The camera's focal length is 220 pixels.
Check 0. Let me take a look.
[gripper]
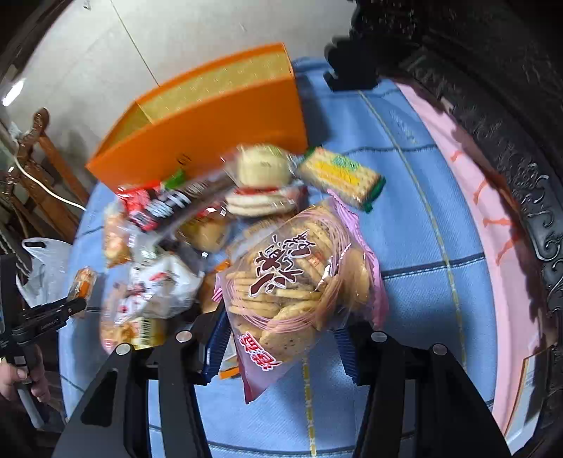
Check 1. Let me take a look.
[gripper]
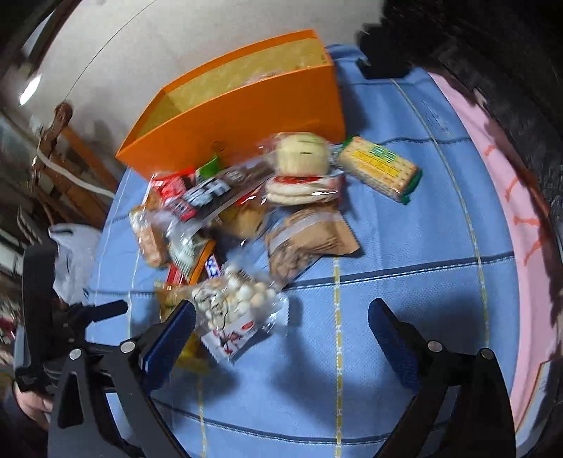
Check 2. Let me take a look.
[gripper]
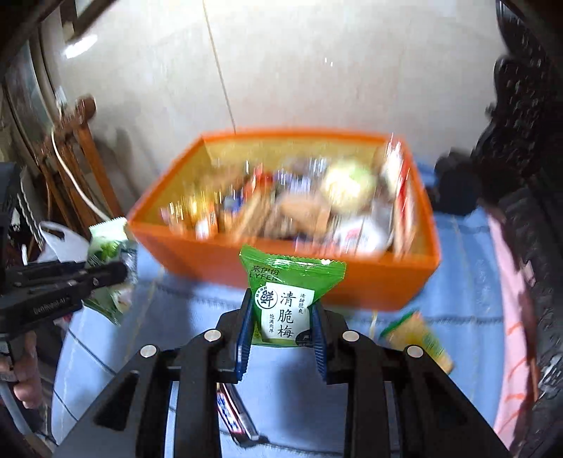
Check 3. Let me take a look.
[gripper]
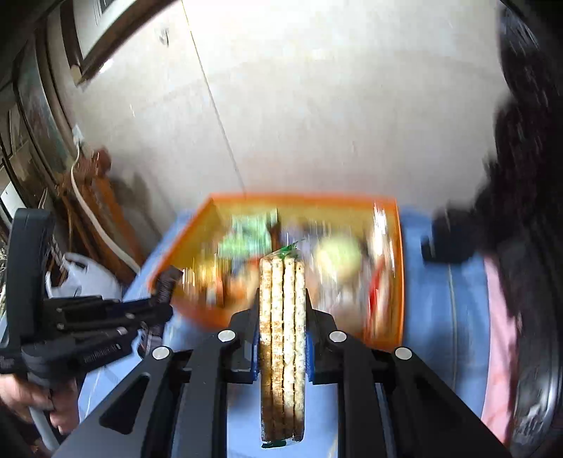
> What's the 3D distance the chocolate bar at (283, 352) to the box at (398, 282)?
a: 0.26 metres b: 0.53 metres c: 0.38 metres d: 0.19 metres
d
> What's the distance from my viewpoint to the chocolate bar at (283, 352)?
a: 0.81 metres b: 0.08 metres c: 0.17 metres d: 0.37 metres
b
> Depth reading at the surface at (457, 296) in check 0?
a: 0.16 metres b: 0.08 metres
a
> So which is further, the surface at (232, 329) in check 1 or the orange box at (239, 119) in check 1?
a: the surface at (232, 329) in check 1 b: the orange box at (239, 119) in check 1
b
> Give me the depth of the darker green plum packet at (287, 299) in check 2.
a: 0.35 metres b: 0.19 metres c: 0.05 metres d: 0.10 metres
d
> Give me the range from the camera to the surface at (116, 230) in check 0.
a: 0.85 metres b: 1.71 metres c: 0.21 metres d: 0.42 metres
c
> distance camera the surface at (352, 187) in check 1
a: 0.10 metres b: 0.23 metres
b
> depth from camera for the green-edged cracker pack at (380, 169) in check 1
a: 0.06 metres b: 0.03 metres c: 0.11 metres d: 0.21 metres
d
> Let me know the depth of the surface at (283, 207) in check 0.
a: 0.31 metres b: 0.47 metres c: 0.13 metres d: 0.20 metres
d
